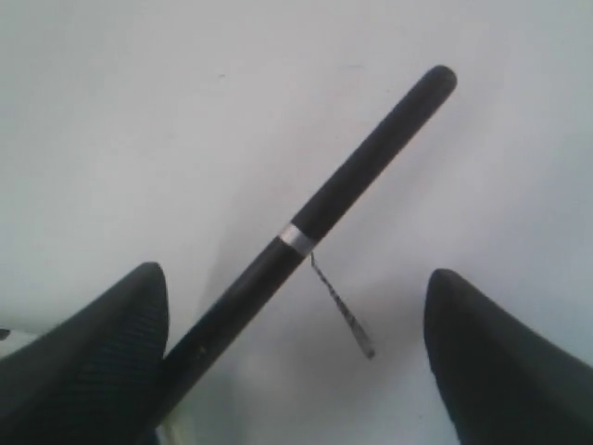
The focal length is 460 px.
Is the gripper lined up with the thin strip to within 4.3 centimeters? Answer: Yes.
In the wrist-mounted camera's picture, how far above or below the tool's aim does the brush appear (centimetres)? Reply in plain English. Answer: Viewed through the wrist-mounted camera, the brush is displaced vertically from the gripper's boresight by 3 centimeters up.
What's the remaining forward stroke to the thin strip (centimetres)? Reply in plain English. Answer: The thin strip lies ahead of the gripper tips, along the gripper axis, by 2 centimeters.
